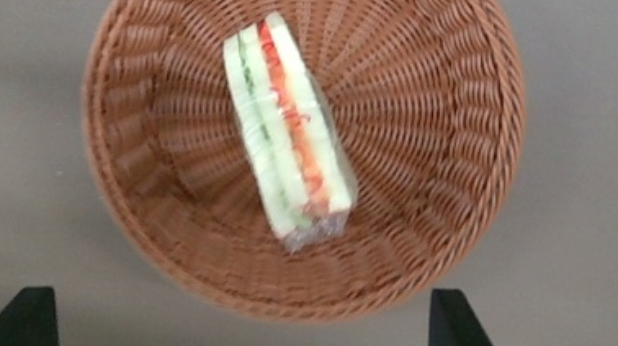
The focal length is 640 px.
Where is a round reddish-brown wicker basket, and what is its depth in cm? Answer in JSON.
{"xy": [144, 23], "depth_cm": 42.7}
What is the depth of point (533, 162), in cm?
48.2
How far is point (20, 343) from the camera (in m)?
0.13
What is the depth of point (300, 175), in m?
0.36
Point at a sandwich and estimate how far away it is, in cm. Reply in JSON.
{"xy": [286, 129], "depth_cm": 37.5}
